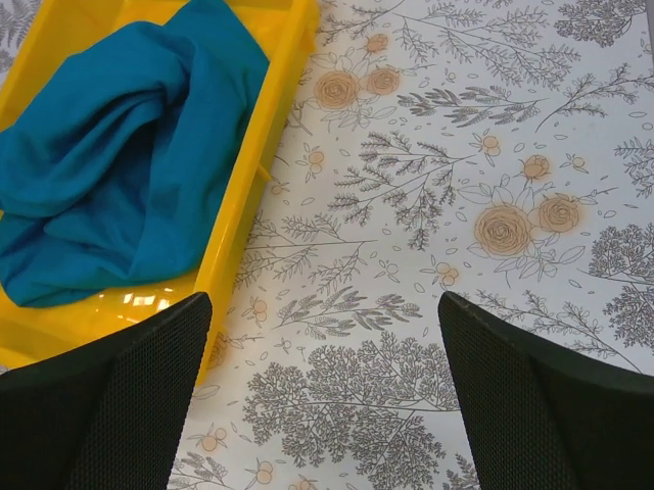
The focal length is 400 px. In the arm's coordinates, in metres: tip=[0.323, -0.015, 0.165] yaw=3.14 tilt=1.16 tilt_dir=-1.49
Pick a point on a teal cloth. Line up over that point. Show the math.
Teal cloth: at (117, 160)
Going straight down, the gripper lands at: (364, 332)
Error right in the picture ≈ -0.179 m
Error up in the picture ≈ 0.126 m
Picture right, in the arm's axes = (cos(yaw), sin(yaw)) = (cos(3.14), sin(3.14)) = (-1.000, 0.002)
Picture up, in the arm's axes = (-sin(yaw), cos(yaw)) = (-0.002, -1.000)
Move = error right × picture right + error up × picture up = -0.179 × (-1.000, 0.002) + 0.126 × (-0.002, -1.000) = (0.179, -0.126) m
Goal = tip + move = (0.323, -0.015) + (0.179, -0.126) = (0.502, -0.141) m
Distance to move = √(0.179² + (-0.126)²) = 0.219 m
Lined up already (within 0.02 m)? 0.219 ≥ 0.02, so no
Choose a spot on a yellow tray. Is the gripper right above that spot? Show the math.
Yellow tray: at (66, 26)
Going straight down, the gripper lands at: (364, 332)
Error right in the picture ≈ -0.263 m
Error up in the picture ≈ 0.278 m
Picture right, in the arm's axes = (cos(yaw), sin(yaw)) = (cos(3.14), sin(3.14)) = (-1.000, 0.002)
Picture up, in the arm's axes = (-sin(yaw), cos(yaw)) = (-0.002, -1.000)
Move = error right × picture right + error up × picture up = -0.263 × (-1.000, 0.002) + 0.278 × (-0.002, -1.000) = (0.262, -0.279) m
Goal = tip + move = (0.323, -0.015) + (0.262, -0.279) = (0.585, -0.294) m
Distance to move = √(0.262² + (-0.279)²) = 0.383 m
Lined up (within 0.02 m)? 0.383 ≥ 0.02, so no
